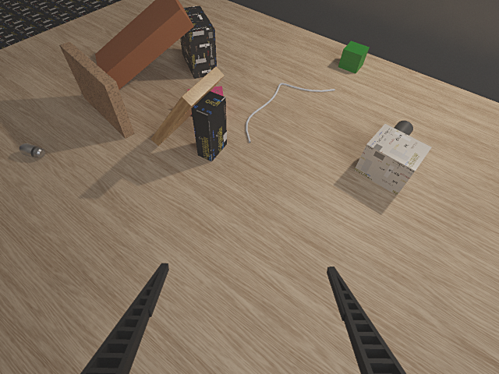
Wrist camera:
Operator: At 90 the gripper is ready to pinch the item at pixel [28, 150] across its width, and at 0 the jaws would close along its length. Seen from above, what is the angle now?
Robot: around 15 deg
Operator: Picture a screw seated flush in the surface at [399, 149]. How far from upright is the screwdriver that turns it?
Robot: around 0 deg
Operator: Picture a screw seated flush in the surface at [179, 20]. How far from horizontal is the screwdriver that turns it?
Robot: around 0 deg
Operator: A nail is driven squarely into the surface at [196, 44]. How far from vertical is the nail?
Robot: around 90 deg
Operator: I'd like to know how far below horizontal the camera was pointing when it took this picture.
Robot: around 53 deg
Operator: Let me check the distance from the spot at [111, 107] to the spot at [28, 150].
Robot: around 7.0 in
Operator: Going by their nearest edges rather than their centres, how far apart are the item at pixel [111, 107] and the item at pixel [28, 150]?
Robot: around 5.3 in
